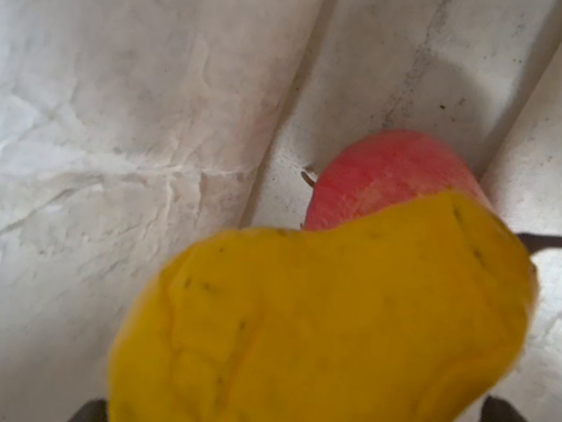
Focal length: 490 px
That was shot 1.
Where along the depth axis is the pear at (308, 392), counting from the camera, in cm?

Maybe 8.6cm.

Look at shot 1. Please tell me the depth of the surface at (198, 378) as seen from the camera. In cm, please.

I'd say 8.7cm.

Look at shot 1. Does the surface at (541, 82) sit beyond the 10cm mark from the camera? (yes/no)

Yes

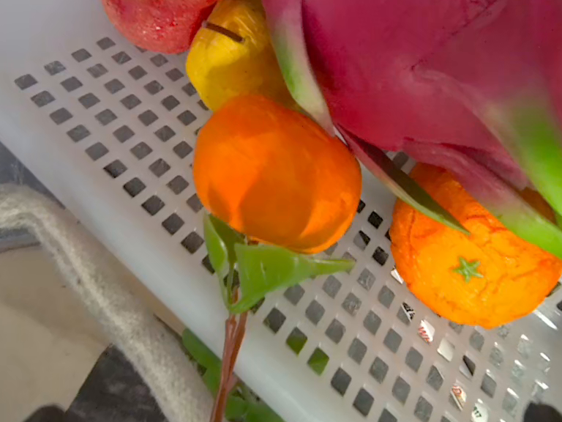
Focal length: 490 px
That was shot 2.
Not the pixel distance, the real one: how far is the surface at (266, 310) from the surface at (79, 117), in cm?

It's about 10.6cm.

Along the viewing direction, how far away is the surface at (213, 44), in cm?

About 18.1cm from the camera.

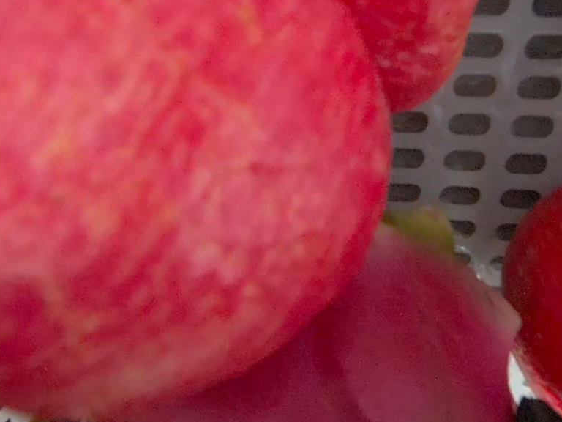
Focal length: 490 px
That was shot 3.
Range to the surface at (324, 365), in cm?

I'd say 7.4cm.

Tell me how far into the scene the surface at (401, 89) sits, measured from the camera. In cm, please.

Somewhere near 7.4cm.

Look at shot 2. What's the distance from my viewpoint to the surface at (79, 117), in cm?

About 20.3cm from the camera.

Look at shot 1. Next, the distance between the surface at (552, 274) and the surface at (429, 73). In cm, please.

Roughly 7.1cm.

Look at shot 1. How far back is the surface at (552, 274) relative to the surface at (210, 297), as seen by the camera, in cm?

About 6.1cm.

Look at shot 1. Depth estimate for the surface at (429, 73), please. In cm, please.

It's 16.5cm away.

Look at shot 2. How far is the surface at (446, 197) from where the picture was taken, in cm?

Estimated at 17.3cm.

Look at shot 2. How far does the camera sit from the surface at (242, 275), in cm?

Roughly 14.8cm from the viewpoint.

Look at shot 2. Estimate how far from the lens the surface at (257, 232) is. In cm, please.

15.6cm, roughly.

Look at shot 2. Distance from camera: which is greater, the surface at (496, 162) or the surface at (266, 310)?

The surface at (266, 310) sits farther back.

